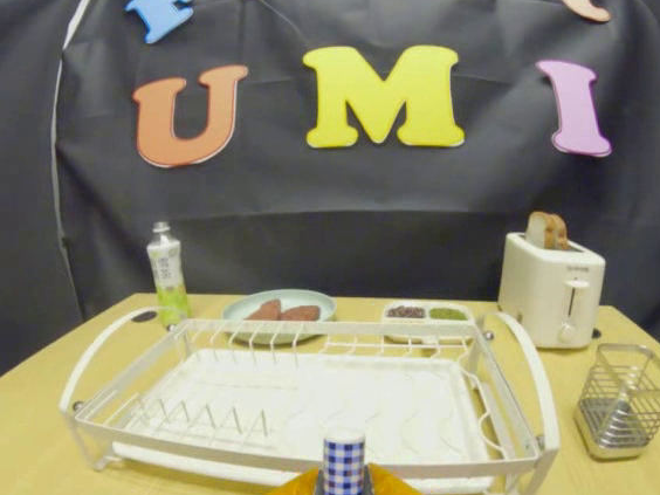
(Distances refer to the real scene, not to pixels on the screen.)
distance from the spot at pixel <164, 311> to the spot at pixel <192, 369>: 208 millimeters
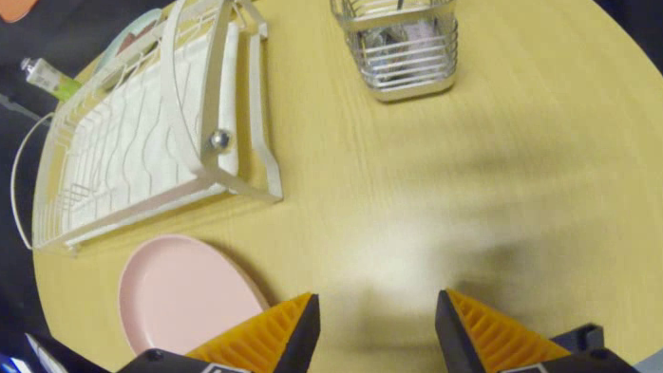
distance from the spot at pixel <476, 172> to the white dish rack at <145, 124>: 380 millimeters
